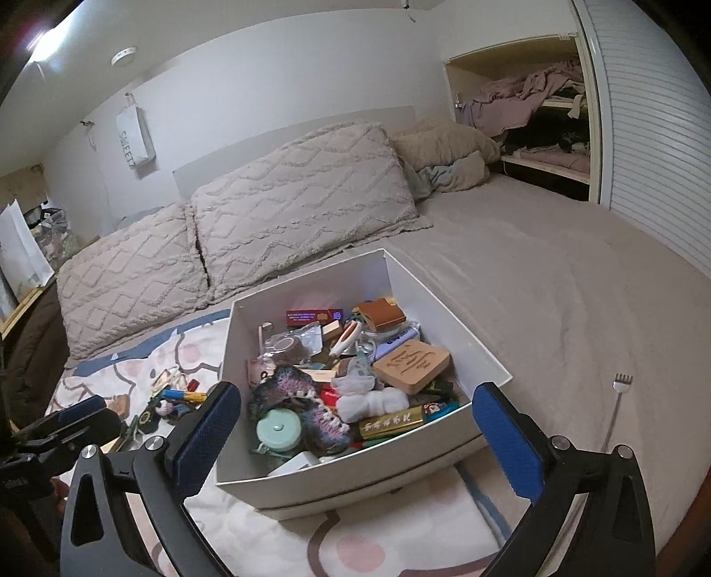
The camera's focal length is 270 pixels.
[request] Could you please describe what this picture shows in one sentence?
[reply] A gripper with blue pads is in front of a white bin full of assorted small items on a bed, with quilted pillows behind it and an open cupboard of folded fabric at the back.
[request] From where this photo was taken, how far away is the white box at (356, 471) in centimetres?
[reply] 18.6
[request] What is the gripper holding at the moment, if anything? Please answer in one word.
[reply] Nothing.
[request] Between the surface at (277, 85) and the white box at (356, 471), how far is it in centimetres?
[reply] 131.0
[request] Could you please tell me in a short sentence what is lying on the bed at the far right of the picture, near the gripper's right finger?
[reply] It is a back scratcher or similar tool with a long thin handle and a small fork-like end.
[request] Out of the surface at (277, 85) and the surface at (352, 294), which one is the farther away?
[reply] surface at (277, 85)
